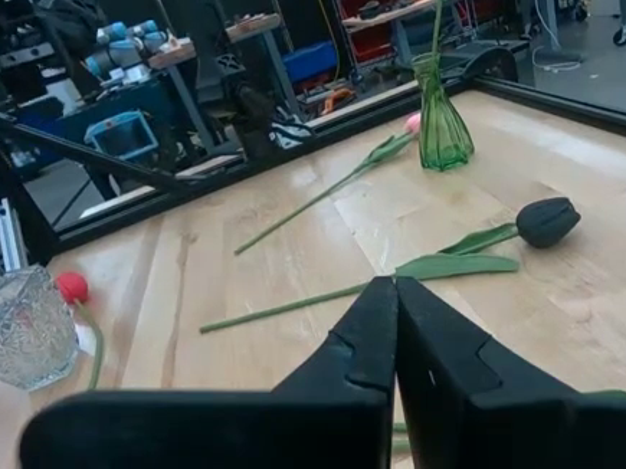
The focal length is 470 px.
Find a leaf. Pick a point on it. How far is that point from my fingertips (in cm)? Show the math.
Where the fingertips would meet: pixel (398, 291), depth ≈ 10.9 cm
Leaf: pixel (432, 266), depth ≈ 38.2 cm
Ahead = object depth - fingertip depth = 38.2 - 10.9 = 27.3 cm
Right of the fingertips ≈ 5.5 cm
Down from the fingertips ≈ 2.6 cm
Total distance = √(ahead² + right² + down²) = √(27.3² + 5.5² + 2.6²) = 28.0 cm
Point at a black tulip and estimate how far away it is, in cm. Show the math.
Position in the image: (547, 217)
Opposite edges: (524, 239), (568, 201)
Apparent size = √((568 - 524)² + (239 - 201)²) = 58 px
Actual size ≈ 4.4 cm
Distance from the camera = focal length · actual size / apparent size = 470 · 4.4 / 58 = 35.7 cm
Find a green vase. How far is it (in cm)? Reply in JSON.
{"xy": [445, 140], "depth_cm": 53.8}
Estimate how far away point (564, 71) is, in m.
3.187
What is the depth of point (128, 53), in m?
2.508
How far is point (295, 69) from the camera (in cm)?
424.8
